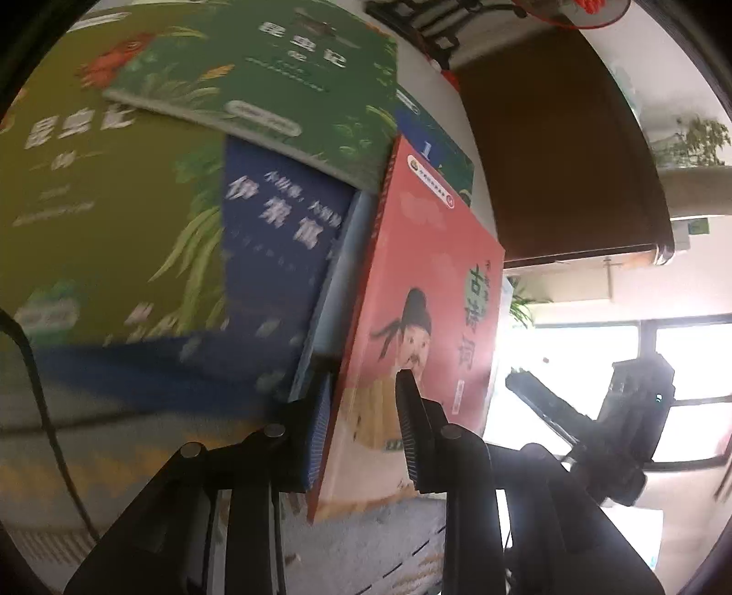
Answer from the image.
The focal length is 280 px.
need distance the navy book at column 275, row 238 to the red book at column 421, row 321
Report lengths in m. No need to be exact.
about 0.08 meters

For my depth test, please say which of the red book at column 421, row 321 and the navy book at column 275, row 238 is the farther object.
the red book

The dark green book at column 275, row 78 from pixel column 581, row 380, distance? Report lengths in m. No need to be exact.
about 1.73 meters

Okay, pixel column 491, row 249 versus the dark green book at column 275, row 78: which one's closer to the camera?
the dark green book at column 275, row 78

which of pixel column 321, row 138 and pixel column 155, row 335 does the camera see from farther away
pixel column 321, row 138

Which is farther away in this picture, pixel column 213, row 369 or pixel column 581, row 380?
pixel column 581, row 380

Work out how far pixel column 389, row 280 is from pixel column 321, row 138. Report lengths in m. No need to be exact.
about 0.08 meters

Depth estimate for pixel column 389, row 280, please. Report lengths in m. No need to be exact.
about 0.13 meters

